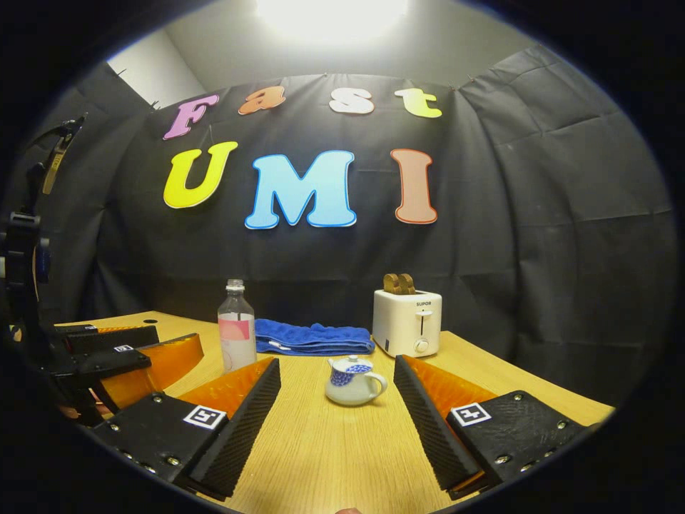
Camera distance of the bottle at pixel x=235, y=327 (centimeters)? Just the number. 29.0
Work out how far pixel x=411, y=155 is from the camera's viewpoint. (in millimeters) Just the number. 725
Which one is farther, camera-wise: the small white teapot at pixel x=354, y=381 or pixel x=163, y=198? pixel x=163, y=198
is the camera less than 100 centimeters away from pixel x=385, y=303 Yep
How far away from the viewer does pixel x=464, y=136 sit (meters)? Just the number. 0.730
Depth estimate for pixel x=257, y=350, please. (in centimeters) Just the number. 46.7
